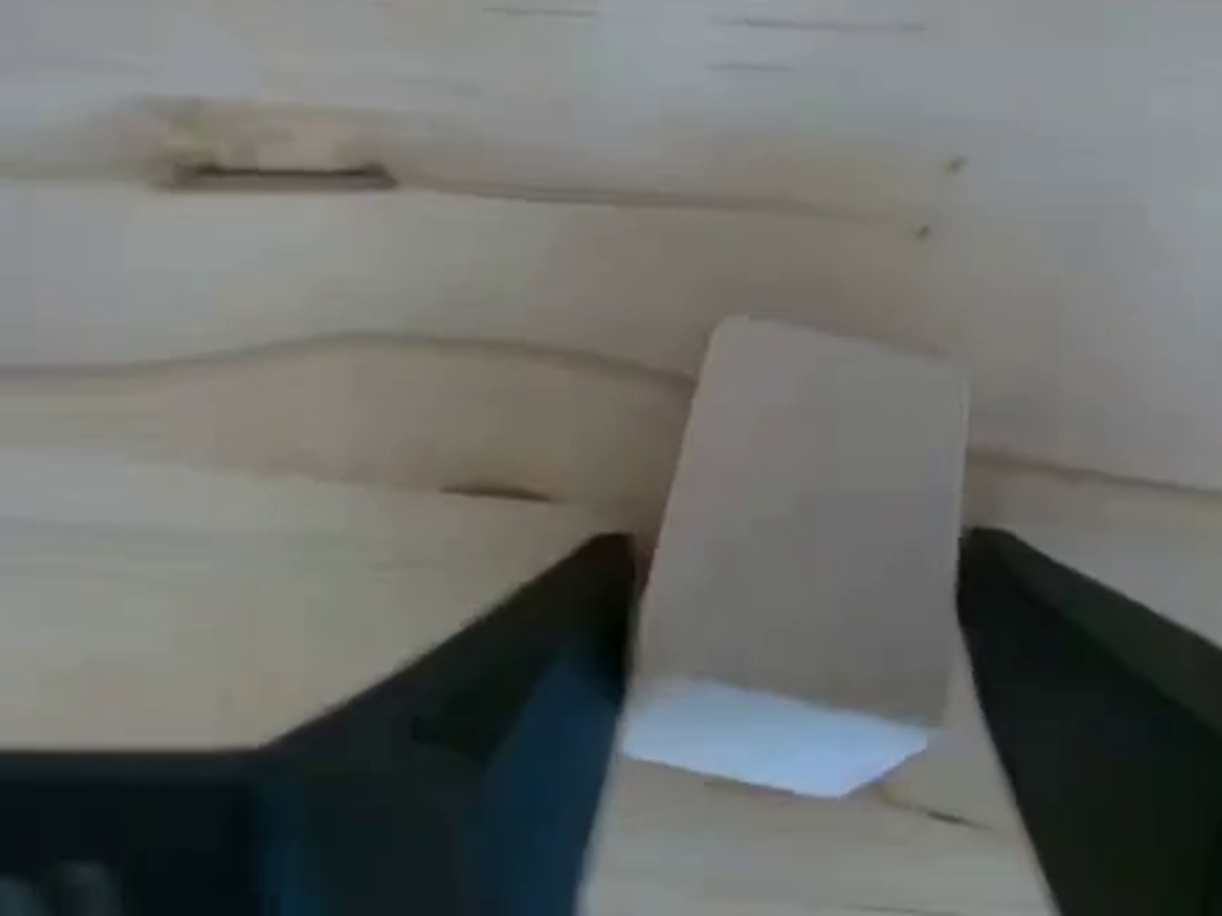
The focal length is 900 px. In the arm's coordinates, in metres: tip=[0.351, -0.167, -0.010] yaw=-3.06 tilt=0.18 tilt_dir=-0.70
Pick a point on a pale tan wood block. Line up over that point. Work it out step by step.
Pale tan wood block: pixel (803, 510)
Where the gripper would land: (802, 572)
Gap right in the image ≈ 0.000 m
Gap up in the image ≈ 0.015 m
Image right, in the arm's axes = (cos(yaw), sin(yaw)) = (cos(-3.06), sin(-3.06)) = (-0.997, -0.082)
Image up, in the arm's axes = (-sin(yaw), cos(yaw)) = (0.082, -0.997)
Move = gap right × image right + gap up × image up = 0.000 × (-0.997, -0.082) + 0.015 × (0.082, -0.997) = (0.001, -0.015) m
New position = tip + move = (0.351, -0.167) + (0.001, -0.015) = (0.352, -0.182) m
Length of the move = √(0.001² + (-0.015)²) = 0.015 m
Lined up before the move (within 0.02 m)? 0.015 < 0.02, so yes
